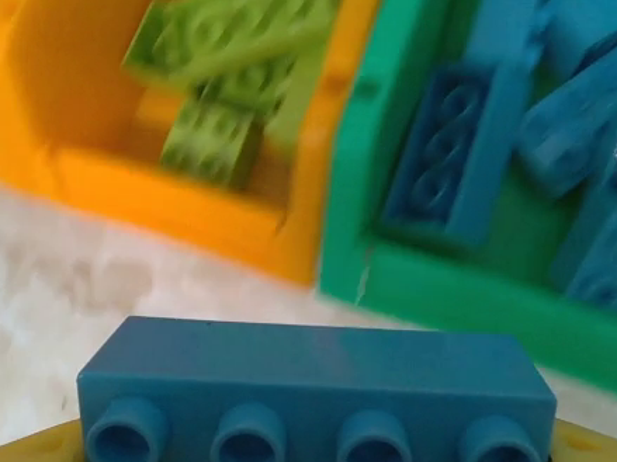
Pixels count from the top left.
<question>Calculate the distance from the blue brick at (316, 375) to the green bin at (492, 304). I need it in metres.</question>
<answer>Around 0.108 metres, point to point.</answer>
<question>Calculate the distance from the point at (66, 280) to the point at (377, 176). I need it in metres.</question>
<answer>Around 0.154 metres, point to point.</answer>
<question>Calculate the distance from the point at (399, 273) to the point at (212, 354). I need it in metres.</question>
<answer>Around 0.105 metres, point to point.</answer>
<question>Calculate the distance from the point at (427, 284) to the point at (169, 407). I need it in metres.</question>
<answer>Around 0.114 metres, point to point.</answer>
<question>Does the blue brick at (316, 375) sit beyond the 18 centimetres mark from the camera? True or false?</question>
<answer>false</answer>
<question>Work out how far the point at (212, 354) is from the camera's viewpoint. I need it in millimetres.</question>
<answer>Roughly 76 millimetres from the viewpoint.</answer>
